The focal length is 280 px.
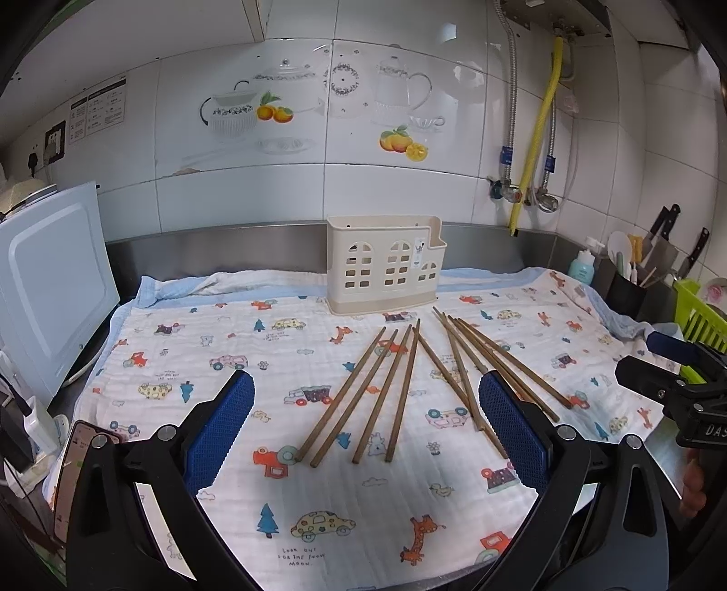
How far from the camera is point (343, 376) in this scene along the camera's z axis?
32.4 cm

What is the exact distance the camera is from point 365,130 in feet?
1.476

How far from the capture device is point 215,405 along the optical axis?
0.079m

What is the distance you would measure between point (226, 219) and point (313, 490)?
0.461 metres

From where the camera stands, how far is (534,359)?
14.24 inches

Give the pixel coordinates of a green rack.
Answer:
(700, 318)

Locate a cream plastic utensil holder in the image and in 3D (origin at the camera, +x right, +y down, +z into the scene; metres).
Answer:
[384, 263], at (0.027, -0.045, 0.415)

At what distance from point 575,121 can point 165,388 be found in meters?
1.050

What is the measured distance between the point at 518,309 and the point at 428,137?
1.239ft

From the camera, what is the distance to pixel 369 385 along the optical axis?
0.315 m

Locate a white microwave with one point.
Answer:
(46, 291)

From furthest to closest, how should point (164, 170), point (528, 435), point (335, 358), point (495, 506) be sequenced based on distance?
point (164, 170) > point (335, 358) > point (495, 506) > point (528, 435)

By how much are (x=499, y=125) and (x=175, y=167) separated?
0.670 m

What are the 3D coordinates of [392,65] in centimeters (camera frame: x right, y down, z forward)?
(4.9, -42.5, 39.2)

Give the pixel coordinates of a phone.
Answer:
[73,473]

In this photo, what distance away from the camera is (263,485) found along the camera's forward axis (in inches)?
7.49

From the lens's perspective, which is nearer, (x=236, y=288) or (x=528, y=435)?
(x=528, y=435)

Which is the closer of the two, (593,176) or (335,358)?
(335,358)

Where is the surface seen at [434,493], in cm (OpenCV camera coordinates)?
(6.0, 17.7, 19.6)

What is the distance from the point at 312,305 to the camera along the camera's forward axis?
0.458 m

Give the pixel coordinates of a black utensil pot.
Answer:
(629, 291)

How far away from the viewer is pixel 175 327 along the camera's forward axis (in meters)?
0.366
